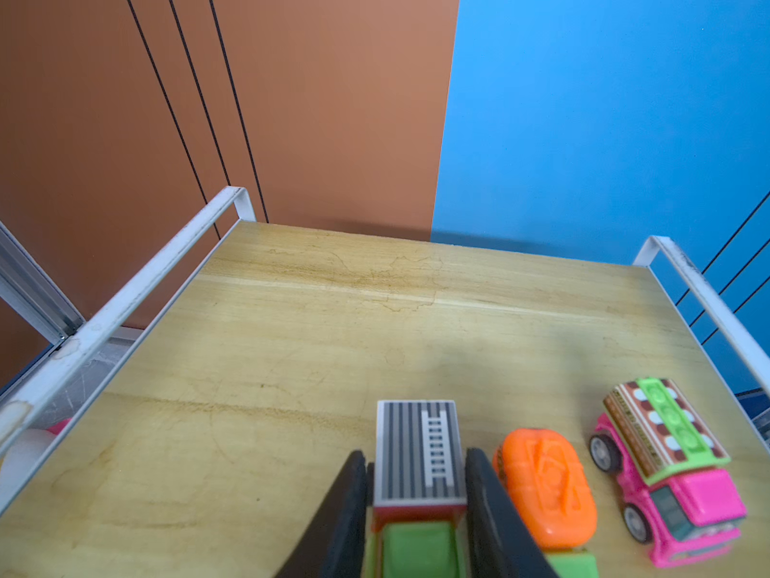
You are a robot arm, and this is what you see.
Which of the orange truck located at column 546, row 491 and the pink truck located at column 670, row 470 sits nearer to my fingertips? the orange truck
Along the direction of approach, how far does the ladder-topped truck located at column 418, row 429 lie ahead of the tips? 0.7 centimeters
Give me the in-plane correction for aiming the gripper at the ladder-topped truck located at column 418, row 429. 0.0 centimeters to the left, 0.6 centimeters up
